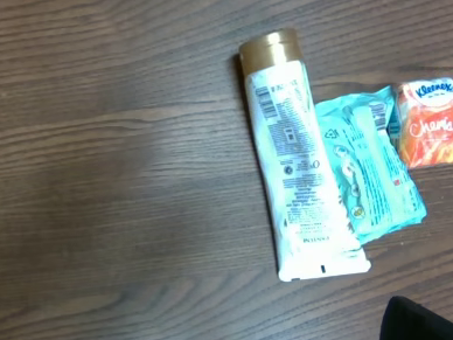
**Question:** To guide a person at the camera from the orange sachet at (427, 136) to the gold cap at (267, 51), do I say go right or left?
**Answer:** Left.

**Question:** The gold cap at (267, 51) is not as close as the teal packet at (381, 198) to which side edge of the photo, left or right?
**Answer:** Right.

**Question:** Would panning the wrist camera slightly right bring the teal packet at (381, 198) nearer the image centre?
**Answer:** Yes.

**Question:** Which side edge, left or right, would the orange sachet at (427, 136) leave the frame through if it took the shortest horizontal path out?
**Answer:** Right.

**Question:** Which of the gold cap at (267, 51) or the orange sachet at (427, 136) sits with a smaller gap to the image's upper border?
**Answer:** The gold cap.

